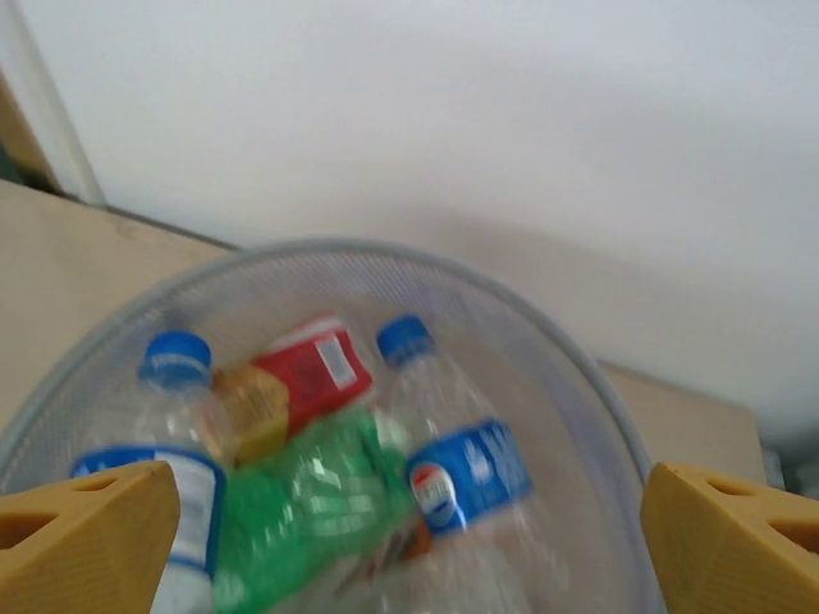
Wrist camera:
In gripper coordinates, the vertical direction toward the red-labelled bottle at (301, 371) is down.
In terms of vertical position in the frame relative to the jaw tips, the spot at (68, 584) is further down.
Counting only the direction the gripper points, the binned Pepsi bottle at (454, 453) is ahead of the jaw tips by 11.6 cm.
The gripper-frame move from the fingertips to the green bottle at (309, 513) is 4.2 cm left, 9.9 cm down and 7.8 cm forward.
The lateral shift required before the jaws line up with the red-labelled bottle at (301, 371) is 5.6 cm left.
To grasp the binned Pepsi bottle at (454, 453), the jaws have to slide right.
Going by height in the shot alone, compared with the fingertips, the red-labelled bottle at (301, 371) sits higher.
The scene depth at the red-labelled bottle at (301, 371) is 25.7 cm.
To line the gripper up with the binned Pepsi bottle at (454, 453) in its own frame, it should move 2.1 cm right and 10.1 cm down.
